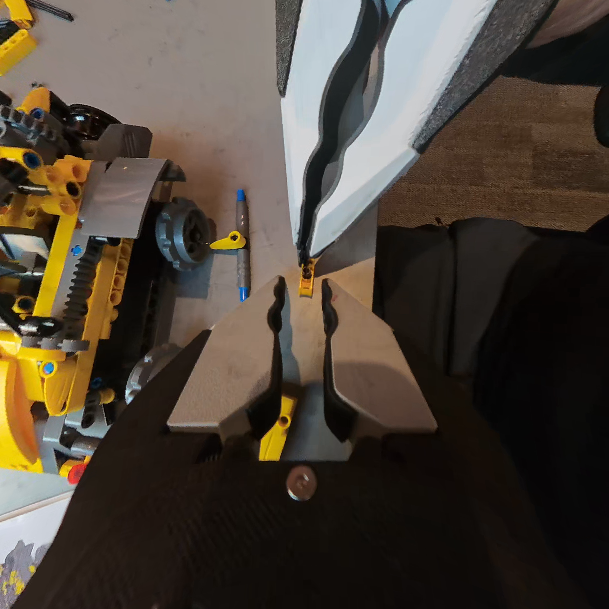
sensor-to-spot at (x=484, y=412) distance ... 20 centimeters
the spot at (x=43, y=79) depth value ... 19 centimeters
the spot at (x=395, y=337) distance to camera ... 9 centimeters
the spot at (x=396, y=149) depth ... 9 centimeters
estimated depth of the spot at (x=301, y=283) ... 15 centimeters
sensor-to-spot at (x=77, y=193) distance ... 11 centimeters
